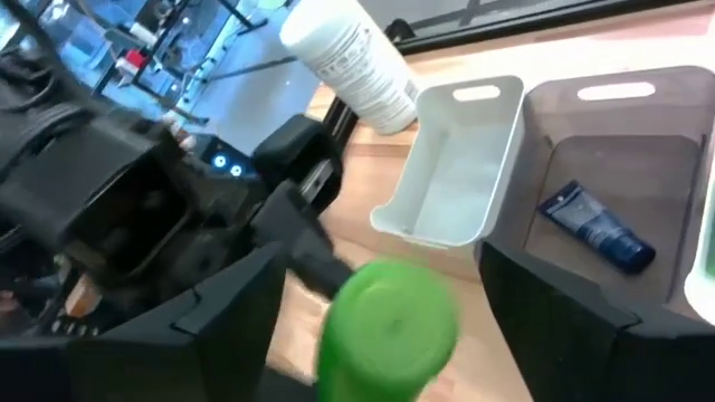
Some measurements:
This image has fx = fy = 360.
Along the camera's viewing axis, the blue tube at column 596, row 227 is 313 millimetres out.
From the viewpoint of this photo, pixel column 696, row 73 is 269 millimetres away.
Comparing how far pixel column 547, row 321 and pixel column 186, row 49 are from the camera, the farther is pixel column 186, row 49.
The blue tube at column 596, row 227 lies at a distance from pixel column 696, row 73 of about 134 millimetres.
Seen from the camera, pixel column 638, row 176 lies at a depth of 333 millimetres.
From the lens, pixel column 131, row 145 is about 133 millimetres away.
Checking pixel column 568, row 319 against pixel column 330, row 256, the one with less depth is pixel column 568, row 319.
